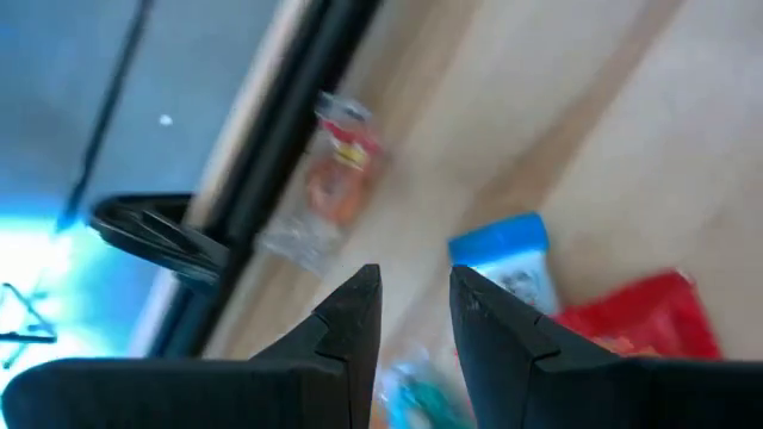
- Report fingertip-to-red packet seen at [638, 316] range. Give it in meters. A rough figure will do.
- 0.07 m
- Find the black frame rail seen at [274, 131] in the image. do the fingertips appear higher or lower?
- lower
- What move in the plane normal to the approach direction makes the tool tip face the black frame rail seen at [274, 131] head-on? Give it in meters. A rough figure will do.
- 0.06 m to the left, 0.03 m up
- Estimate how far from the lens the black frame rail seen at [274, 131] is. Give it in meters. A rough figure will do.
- 0.16 m
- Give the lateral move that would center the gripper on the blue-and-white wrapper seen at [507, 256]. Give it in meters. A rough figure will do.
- 0.03 m to the right
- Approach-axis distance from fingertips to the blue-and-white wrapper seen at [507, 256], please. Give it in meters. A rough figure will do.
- 0.03 m
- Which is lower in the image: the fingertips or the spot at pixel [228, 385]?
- the spot at pixel [228, 385]
